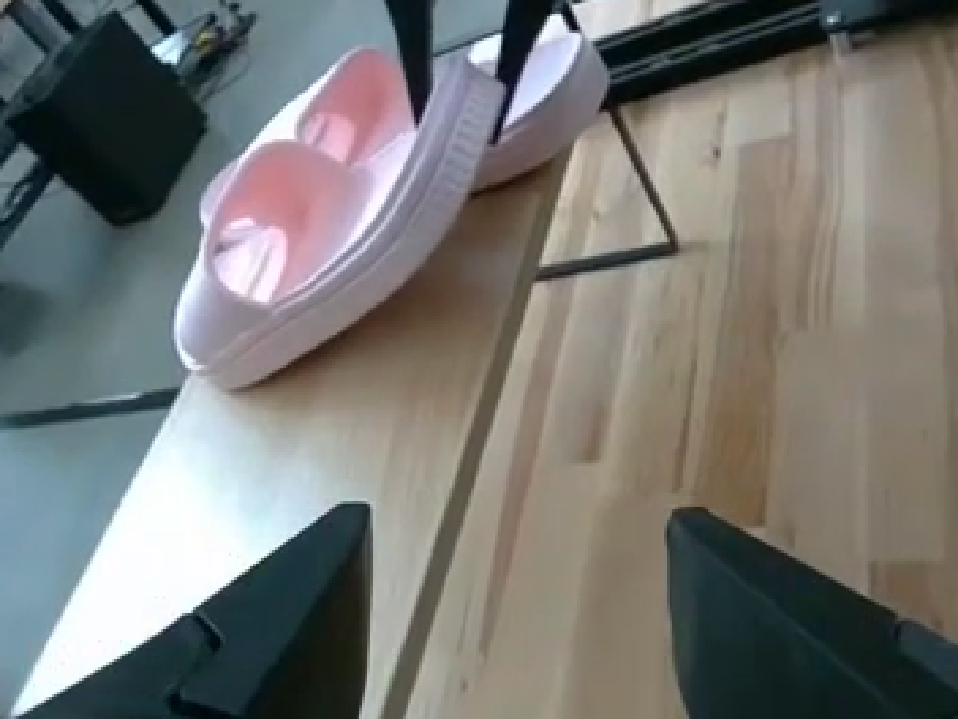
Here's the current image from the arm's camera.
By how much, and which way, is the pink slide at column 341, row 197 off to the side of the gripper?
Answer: left: 0.064m
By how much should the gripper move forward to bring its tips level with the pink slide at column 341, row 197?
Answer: 0.331m
